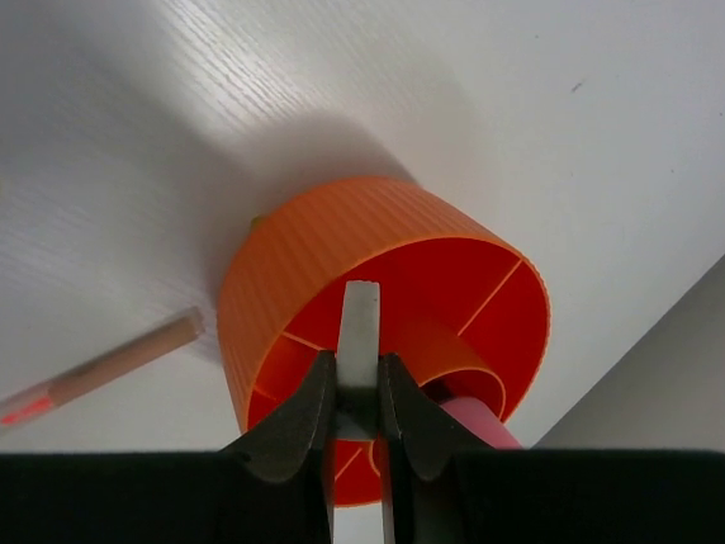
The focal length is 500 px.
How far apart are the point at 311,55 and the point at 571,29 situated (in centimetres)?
15.0

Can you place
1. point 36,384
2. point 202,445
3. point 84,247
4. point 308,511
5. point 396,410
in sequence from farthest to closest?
point 202,445 > point 36,384 > point 84,247 > point 396,410 > point 308,511

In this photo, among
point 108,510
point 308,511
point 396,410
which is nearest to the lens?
point 108,510

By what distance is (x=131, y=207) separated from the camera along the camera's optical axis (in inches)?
8.92

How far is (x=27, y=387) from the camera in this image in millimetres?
247

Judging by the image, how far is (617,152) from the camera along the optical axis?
334 mm

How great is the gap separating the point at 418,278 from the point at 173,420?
0.169 meters

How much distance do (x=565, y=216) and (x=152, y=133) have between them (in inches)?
10.45

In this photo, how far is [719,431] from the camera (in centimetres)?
44.5

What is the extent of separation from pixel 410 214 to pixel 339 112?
0.249 ft

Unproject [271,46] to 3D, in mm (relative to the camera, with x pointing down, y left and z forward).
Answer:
(-98, 39, 218)

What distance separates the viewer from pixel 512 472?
3.3cm

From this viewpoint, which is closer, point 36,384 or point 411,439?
point 411,439

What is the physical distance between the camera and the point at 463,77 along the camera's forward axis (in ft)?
0.859

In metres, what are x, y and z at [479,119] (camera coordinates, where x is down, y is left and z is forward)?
(-0.085, -0.065, 0.278)

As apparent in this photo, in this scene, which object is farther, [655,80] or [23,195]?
[655,80]

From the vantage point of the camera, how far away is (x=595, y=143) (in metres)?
0.322

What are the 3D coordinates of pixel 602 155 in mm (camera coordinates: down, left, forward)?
(-77, -160, 329)

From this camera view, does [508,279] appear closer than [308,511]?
No

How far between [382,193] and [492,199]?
11.3 centimetres

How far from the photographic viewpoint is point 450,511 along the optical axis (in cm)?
4.6

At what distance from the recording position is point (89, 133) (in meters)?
0.206

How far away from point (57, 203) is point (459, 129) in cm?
20.1
